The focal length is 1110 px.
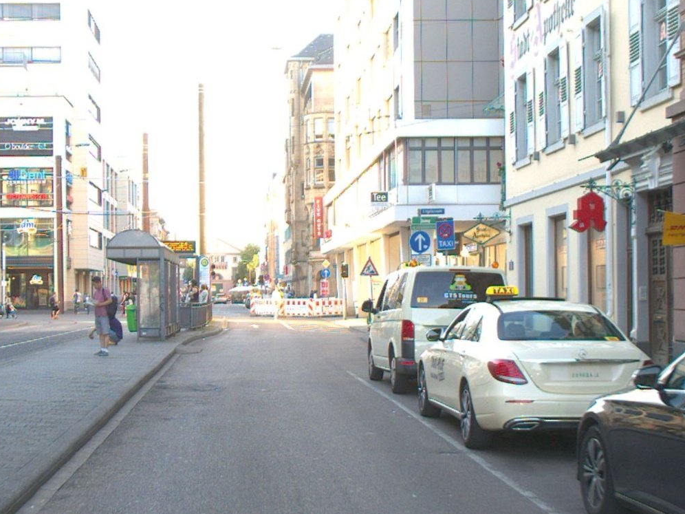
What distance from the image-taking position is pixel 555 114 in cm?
2671

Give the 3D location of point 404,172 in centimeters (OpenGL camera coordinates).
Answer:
(246, 326, -4530)

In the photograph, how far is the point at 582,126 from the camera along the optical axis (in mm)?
24122

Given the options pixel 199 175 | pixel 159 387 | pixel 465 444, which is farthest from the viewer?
pixel 199 175

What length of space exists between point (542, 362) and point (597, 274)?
14089 millimetres

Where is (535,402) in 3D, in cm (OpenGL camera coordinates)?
(182, -132, -1062)

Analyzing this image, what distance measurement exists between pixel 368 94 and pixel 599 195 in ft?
126

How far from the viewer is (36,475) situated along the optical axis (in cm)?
847

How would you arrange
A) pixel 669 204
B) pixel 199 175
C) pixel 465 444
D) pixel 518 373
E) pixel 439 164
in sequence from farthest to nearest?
pixel 199 175
pixel 439 164
pixel 669 204
pixel 465 444
pixel 518 373

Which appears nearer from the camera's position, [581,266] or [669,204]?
[669,204]

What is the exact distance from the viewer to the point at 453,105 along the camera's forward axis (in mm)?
46021

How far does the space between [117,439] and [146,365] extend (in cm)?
1004

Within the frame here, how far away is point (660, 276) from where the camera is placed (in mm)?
20544

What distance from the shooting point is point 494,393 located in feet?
35.8

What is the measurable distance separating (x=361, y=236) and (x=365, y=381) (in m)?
38.6

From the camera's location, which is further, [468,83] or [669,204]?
[468,83]

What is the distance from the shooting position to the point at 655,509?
7.24 metres

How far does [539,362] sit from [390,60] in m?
45.5

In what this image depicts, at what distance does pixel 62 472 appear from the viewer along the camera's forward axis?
9.41 m

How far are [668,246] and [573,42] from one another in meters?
6.44

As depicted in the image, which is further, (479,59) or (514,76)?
(479,59)

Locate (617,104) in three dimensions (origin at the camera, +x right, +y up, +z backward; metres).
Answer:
(5.35, 2.83, -22.20)

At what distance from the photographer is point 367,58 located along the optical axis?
6083 cm
